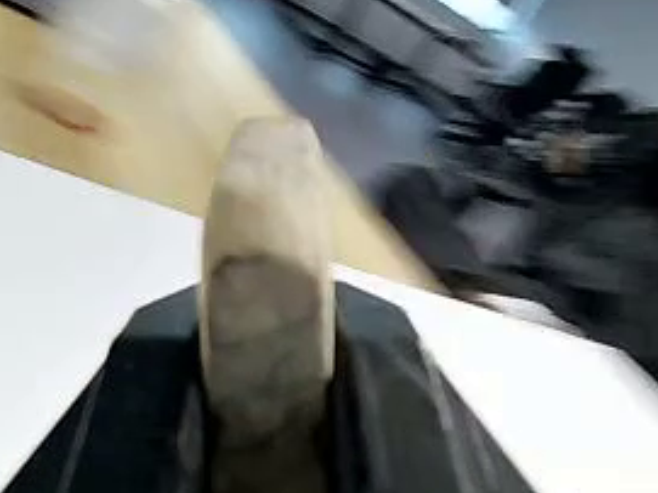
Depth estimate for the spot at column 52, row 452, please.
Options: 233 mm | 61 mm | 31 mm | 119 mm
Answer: 61 mm
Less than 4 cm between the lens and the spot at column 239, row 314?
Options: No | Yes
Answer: No
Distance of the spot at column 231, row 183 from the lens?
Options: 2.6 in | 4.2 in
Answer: 2.6 in
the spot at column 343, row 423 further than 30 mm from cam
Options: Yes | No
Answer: Yes
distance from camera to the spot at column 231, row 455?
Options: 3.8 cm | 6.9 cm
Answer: 6.9 cm
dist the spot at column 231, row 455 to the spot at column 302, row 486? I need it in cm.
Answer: 0.7 cm.
